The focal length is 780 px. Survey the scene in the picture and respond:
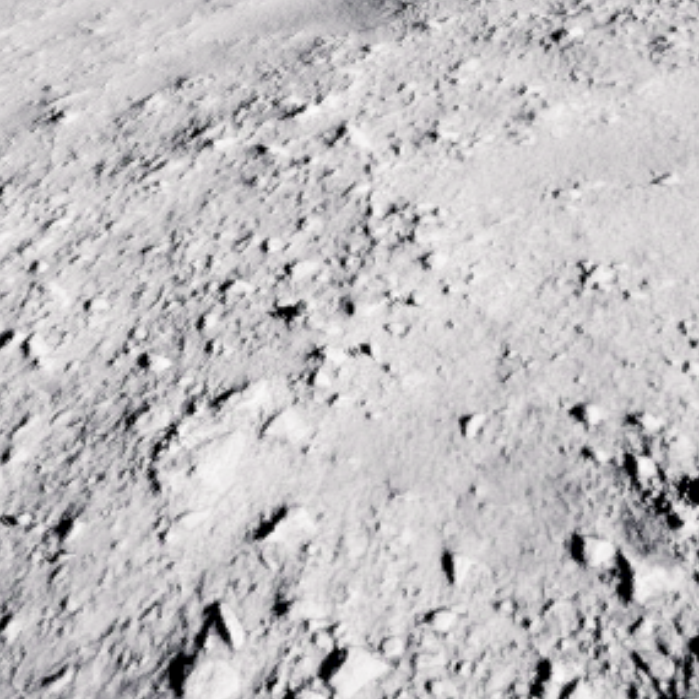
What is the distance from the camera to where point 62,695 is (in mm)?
1054

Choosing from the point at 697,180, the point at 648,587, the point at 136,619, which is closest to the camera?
the point at 648,587

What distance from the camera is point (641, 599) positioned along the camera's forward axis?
3.40 feet

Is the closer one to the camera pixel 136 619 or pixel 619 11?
pixel 136 619

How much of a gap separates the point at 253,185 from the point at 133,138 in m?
0.71

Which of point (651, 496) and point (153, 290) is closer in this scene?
point (651, 496)

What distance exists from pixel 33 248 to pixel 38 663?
51.5 inches

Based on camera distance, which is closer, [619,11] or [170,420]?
[170,420]

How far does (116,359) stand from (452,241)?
30.4 inches

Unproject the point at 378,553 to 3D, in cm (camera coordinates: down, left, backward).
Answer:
(29, -4, -115)

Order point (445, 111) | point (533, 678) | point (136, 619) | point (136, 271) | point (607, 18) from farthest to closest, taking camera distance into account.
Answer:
1. point (607, 18)
2. point (445, 111)
3. point (136, 271)
4. point (136, 619)
5. point (533, 678)

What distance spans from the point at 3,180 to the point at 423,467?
1.97 meters

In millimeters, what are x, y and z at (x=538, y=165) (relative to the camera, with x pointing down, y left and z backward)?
(-455, -453, -1944)

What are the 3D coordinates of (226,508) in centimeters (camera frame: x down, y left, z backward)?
(25, 20, -126)

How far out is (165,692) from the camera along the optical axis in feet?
3.39

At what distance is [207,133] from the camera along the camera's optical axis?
8.26ft

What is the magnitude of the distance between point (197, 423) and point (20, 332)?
63 centimetres

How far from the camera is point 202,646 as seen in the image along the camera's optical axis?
108 centimetres

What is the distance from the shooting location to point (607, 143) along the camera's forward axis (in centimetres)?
197

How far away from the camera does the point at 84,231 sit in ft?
6.95

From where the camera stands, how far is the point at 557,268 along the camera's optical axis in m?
1.60

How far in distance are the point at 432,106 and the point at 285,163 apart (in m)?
0.49

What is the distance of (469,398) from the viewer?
1359mm
